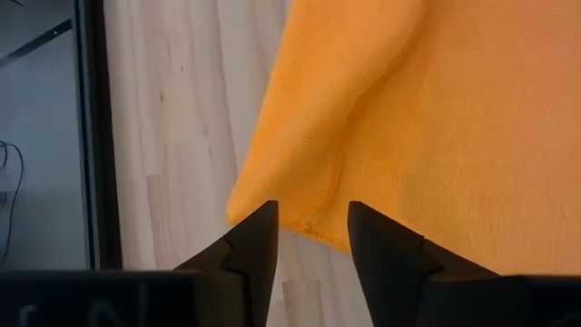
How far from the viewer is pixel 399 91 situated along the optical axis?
0.166 metres

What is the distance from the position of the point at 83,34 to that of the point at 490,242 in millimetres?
349

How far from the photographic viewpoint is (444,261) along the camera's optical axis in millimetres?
63

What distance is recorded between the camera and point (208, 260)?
0.063 metres

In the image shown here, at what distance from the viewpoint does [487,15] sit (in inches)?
5.93

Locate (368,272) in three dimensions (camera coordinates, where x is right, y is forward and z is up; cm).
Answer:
(2.3, 8.7, -3.2)

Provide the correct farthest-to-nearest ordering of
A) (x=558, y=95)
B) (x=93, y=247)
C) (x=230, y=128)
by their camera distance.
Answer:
(x=93, y=247)
(x=230, y=128)
(x=558, y=95)

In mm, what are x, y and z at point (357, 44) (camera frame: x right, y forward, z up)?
(36, 162, 67)

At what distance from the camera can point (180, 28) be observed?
0.770 feet

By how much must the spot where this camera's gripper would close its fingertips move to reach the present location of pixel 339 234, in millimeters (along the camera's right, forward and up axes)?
(18, 65, -22)

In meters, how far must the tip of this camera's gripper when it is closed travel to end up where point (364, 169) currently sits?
0.072

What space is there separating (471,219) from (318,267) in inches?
3.51

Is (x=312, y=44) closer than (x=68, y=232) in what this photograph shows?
Yes

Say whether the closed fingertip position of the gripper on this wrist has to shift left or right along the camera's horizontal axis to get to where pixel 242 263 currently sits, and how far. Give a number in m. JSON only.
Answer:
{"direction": "left", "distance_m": 0.021}

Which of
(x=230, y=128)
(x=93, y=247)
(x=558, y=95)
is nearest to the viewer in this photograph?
(x=558, y=95)

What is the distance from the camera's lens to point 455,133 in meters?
0.154

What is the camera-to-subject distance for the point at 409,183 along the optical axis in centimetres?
16.1

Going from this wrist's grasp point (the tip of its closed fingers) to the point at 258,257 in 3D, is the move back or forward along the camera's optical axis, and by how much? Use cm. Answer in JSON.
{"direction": "back", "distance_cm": 4.2}

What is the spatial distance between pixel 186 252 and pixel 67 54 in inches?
8.42

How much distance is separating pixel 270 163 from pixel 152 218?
129 millimetres

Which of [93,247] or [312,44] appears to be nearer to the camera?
[312,44]

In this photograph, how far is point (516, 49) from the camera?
145 mm

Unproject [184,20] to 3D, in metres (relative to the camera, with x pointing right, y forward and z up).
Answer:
(-0.086, 0.233, 0.117)

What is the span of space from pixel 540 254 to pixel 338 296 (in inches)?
4.09

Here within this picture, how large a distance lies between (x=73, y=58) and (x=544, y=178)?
35.7 cm

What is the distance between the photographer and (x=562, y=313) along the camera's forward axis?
0.037 meters

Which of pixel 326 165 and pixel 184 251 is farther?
pixel 184 251
